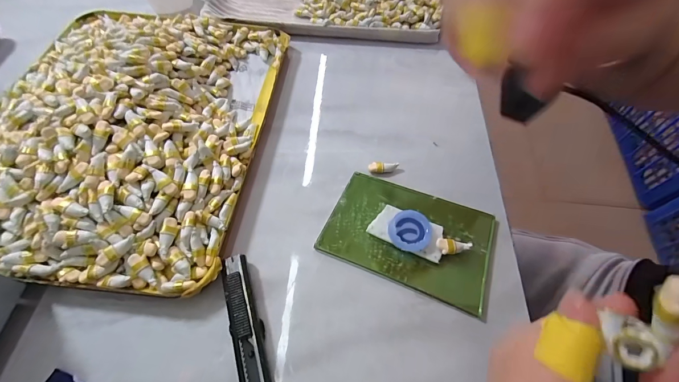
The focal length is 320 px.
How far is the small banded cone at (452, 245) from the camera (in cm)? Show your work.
Edge pixels: (435, 243), (472, 246)
True size: about 2.3 cm
Apparent size = sqrt((472 - 435)^2 + (246 - 243)^2) = 37 px
Distance = focal length * true size / apparent size = 320 * 2.3 / 37 = 19.9 cm
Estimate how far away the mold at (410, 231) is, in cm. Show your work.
Edge pixels: (387, 231), (432, 231)
True size: about 2.9 cm
Apparent size = 432 - 387 = 45 px
Distance = focal length * true size / apparent size = 320 * 2.9 / 45 = 20.6 cm
